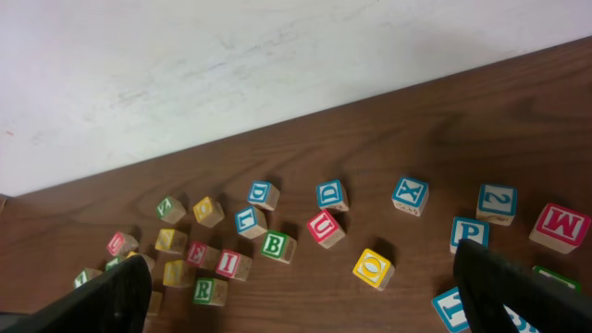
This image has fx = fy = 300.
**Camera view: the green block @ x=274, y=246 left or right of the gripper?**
left

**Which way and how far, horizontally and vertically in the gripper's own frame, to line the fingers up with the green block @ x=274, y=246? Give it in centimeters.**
left 2.4 cm, down 17.0 cm

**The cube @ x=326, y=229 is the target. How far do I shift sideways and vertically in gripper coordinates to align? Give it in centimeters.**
right 3.7 cm, down 14.0 cm

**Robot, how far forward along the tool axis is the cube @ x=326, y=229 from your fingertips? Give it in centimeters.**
about 21.2 cm

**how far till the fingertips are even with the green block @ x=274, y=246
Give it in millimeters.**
about 219 mm

